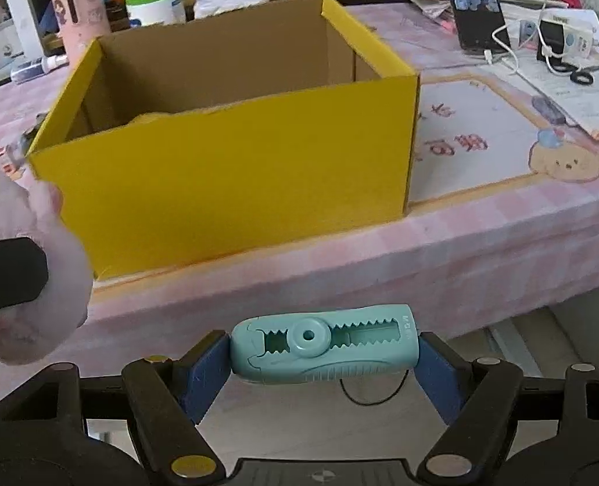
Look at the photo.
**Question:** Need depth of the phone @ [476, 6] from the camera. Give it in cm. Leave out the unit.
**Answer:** 50.5

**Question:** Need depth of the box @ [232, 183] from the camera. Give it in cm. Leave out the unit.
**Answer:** 26.1

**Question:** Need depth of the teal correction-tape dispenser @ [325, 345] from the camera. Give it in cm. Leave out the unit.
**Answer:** 12.6

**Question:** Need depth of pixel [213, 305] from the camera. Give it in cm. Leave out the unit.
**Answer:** 29.0

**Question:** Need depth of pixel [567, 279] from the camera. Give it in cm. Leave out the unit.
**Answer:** 40.0

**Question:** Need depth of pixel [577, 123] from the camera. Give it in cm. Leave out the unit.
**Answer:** 38.9

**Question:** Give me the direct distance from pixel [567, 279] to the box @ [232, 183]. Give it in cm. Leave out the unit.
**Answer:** 36.3

